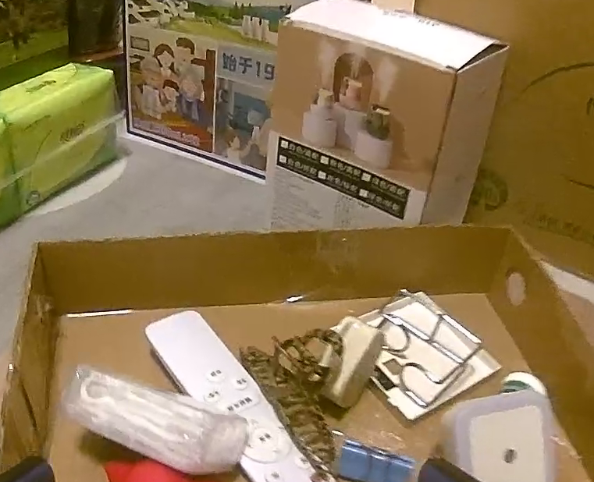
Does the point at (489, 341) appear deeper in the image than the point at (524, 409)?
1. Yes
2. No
1
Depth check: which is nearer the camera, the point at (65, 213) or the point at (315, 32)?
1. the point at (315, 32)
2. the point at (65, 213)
1
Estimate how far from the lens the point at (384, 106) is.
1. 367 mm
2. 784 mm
1
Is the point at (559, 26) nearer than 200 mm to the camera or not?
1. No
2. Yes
1
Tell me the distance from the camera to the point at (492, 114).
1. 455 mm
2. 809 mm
1
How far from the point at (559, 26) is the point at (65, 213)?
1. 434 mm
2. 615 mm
1
